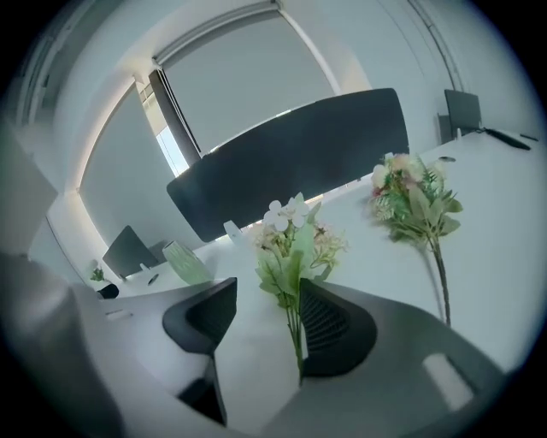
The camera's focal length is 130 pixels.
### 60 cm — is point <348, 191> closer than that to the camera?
Yes

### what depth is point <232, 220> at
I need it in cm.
Somewhere near 38.3 cm.

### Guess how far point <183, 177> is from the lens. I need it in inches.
It's 12.6 in away.

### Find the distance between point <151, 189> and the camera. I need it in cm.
Roughly 52.2 cm from the viewpoint.

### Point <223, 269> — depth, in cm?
I'd estimate 28.3 cm.

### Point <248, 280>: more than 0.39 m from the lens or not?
No

